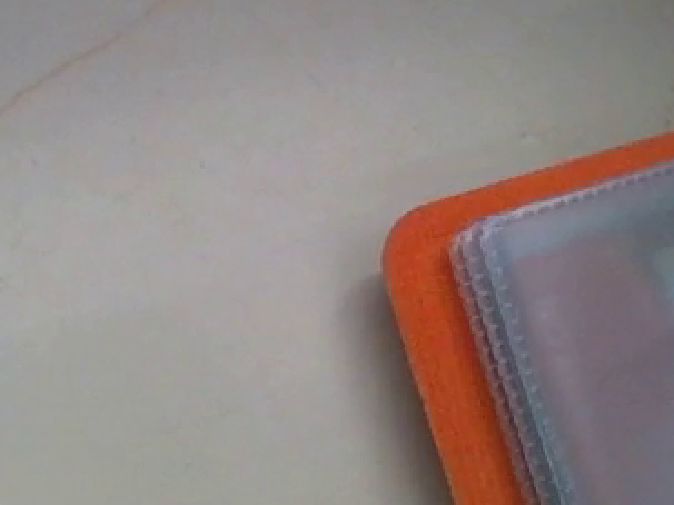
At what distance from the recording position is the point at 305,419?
0.373ft

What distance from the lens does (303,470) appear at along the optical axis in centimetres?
11.3

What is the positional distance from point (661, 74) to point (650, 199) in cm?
2.7

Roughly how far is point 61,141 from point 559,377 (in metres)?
0.070

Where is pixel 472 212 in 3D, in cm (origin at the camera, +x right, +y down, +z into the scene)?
(1.8, -0.5, 11.8)

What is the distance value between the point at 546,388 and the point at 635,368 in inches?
0.52

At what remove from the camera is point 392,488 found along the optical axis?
0.115 meters

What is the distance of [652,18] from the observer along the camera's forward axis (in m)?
0.138

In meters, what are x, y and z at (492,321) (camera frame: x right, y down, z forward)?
(0.020, 0.009, 0.111)

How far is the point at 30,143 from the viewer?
11.0 centimetres

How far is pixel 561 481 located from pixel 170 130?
68 millimetres

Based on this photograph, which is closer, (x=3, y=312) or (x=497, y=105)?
(x=3, y=312)

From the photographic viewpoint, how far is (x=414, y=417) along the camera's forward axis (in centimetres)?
11.8

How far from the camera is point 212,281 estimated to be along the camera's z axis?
0.113 meters

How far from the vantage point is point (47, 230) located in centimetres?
10.9

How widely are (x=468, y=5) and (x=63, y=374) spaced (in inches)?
3.00

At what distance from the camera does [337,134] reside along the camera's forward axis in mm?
121

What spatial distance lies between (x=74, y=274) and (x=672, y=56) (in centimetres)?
9.4

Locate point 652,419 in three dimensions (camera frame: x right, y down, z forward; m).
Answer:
(0.042, 0.022, 0.115)
